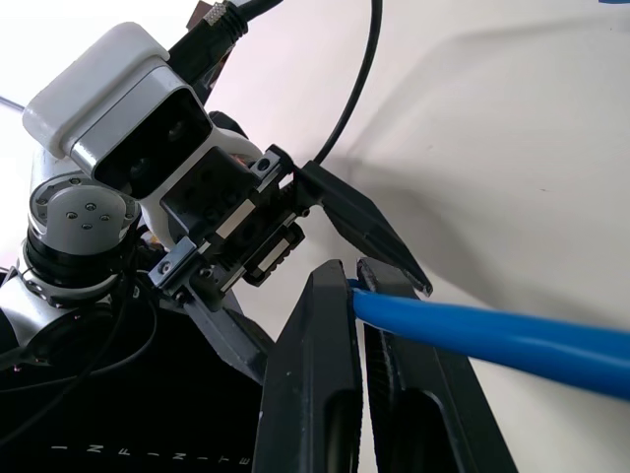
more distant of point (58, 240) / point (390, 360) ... Point (58, 240)
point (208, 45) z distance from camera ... 14cm
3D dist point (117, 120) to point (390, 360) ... 10cm
